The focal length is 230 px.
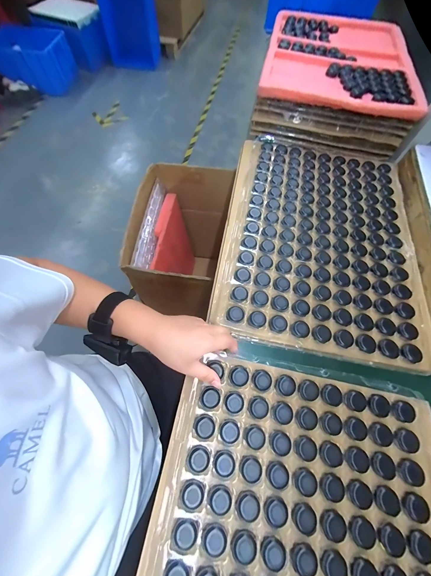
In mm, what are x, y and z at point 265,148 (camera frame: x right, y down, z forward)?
(123, -343, 552)

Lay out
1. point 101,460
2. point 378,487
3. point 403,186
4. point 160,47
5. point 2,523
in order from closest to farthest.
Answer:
1. point 2,523
2. point 101,460
3. point 378,487
4. point 403,186
5. point 160,47

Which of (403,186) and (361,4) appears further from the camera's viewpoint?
(361,4)

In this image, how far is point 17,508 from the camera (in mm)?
160

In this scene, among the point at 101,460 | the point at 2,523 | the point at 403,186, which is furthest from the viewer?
the point at 403,186

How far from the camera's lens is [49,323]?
0.263 m

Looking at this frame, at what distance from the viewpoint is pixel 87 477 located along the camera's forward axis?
0.202 metres

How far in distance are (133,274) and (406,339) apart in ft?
1.980

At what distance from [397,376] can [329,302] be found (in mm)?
158

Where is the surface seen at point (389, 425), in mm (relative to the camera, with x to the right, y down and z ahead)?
(259, 204, 344)

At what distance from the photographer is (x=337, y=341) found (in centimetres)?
38.0

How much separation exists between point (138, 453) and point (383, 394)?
377 millimetres

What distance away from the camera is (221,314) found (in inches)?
15.11

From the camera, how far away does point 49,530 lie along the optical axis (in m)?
0.173

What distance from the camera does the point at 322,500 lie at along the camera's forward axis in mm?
309

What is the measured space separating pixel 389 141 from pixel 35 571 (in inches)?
34.79

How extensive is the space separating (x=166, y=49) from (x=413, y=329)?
9.002 ft

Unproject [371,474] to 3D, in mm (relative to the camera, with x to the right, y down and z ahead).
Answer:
(217, 256, 323)

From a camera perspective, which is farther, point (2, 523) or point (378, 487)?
point (378, 487)

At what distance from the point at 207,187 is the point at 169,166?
152mm

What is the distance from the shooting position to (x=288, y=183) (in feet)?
1.703

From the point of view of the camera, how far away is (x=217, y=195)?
841 millimetres

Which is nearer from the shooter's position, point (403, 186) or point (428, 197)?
point (428, 197)
